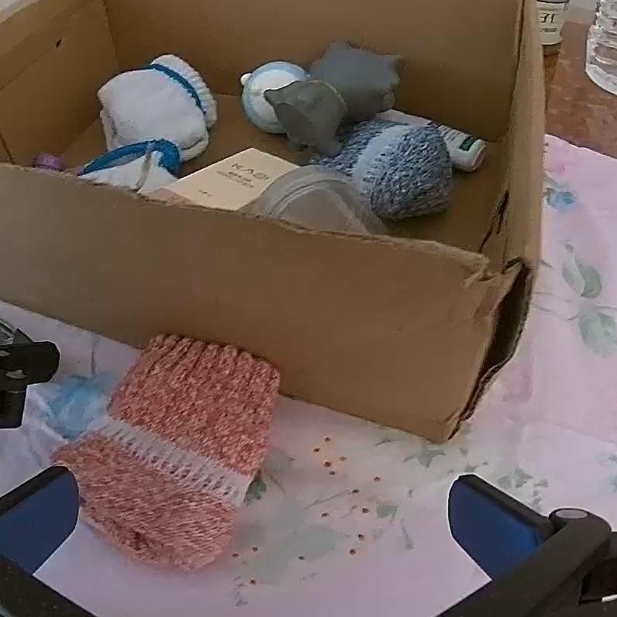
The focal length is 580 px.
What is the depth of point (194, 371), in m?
0.209
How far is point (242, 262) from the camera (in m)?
0.169
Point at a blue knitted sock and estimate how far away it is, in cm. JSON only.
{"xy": [398, 168], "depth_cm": 26.0}
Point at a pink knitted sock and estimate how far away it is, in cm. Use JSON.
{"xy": [170, 451], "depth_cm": 19.1}
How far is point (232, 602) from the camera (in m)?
0.192
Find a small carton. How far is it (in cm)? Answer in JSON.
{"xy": [232, 180], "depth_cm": 27.2}
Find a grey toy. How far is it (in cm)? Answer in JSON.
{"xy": [336, 102], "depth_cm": 28.4}
